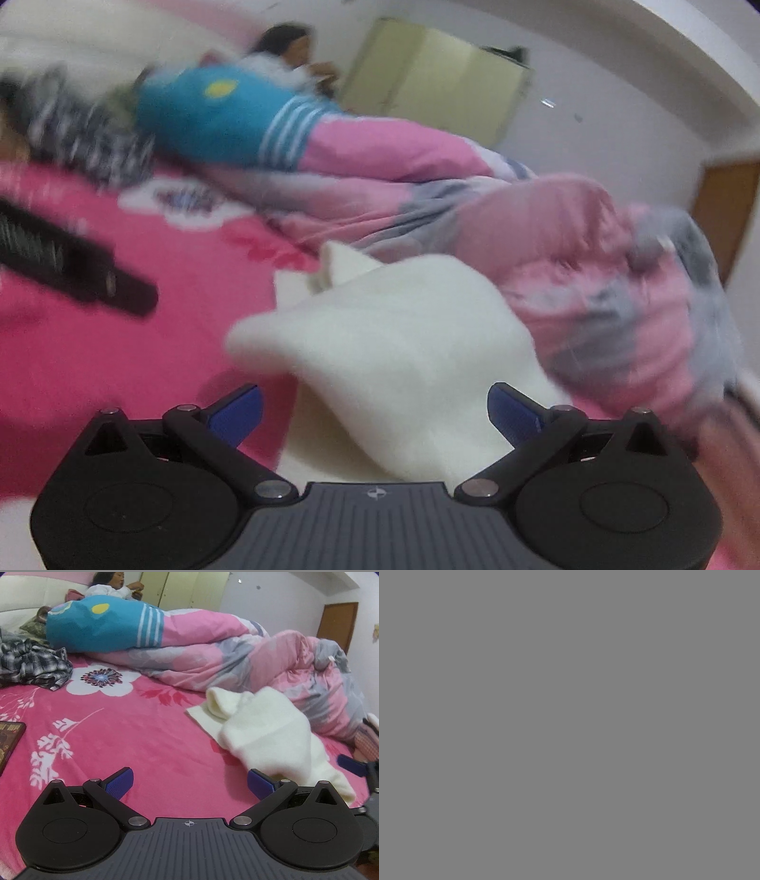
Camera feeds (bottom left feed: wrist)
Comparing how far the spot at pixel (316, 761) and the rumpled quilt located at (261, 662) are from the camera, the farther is the rumpled quilt located at (261, 662).
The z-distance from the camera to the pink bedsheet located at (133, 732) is 10.9 inches.
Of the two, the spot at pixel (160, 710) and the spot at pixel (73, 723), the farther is the spot at pixel (160, 710).
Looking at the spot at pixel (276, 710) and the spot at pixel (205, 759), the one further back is the spot at pixel (276, 710).
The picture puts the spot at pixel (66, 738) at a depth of 8.4 inches.
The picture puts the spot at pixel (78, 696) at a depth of 12.9 inches.
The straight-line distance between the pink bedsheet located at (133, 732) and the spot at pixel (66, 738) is 4.3 inches.
